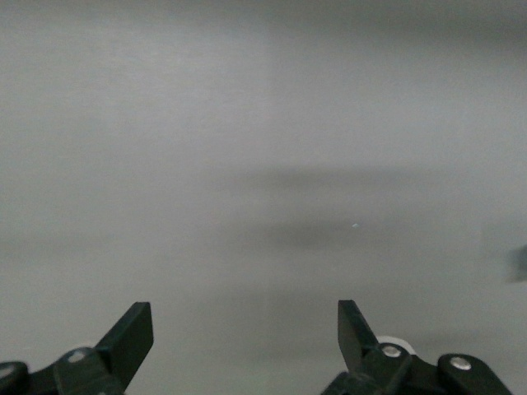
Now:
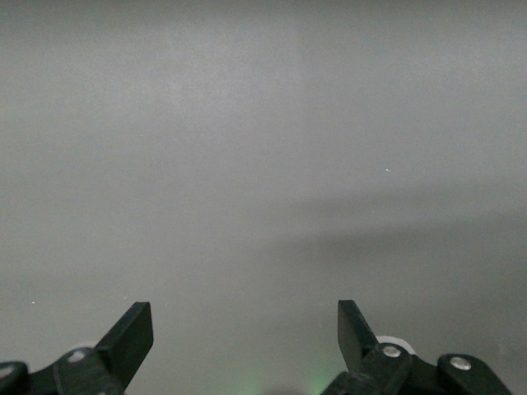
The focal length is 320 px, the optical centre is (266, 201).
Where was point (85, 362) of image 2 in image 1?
on the gripper
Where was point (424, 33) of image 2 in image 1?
[412, 78]
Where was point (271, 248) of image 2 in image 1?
[213, 301]
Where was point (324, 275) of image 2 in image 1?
[272, 333]
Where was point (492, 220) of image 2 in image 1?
[455, 286]
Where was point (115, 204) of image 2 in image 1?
[18, 237]
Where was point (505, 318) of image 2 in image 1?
hidden
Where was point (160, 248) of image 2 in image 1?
[76, 293]
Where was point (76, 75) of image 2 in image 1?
out of view
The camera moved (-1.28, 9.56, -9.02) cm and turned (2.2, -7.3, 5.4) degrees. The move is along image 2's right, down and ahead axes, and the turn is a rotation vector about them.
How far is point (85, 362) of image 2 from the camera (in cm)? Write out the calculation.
Match in image 1: it moves with the camera, so can't triangulate
Depth by eye ≈ 10.2 cm
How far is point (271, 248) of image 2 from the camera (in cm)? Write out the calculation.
Match in image 1: (213, 301)
Lens distortion: small
Corrected for the turn = (213, 301) rotated by (-2.2, 7.3, -5.4) degrees = (264, 316)
Shift in y = 316 - 248 = 68 px
Pixels from centre = 316 - 201 = 115 px
Depth = (focal length · move down - pixels from centre · move ahead) / shift = (320 · 9.56 - 115 · (-9.02)) / 68 = (3059.2 - (-1037.3)) / 68 = 4096.5 / 68 = 60.2 cm
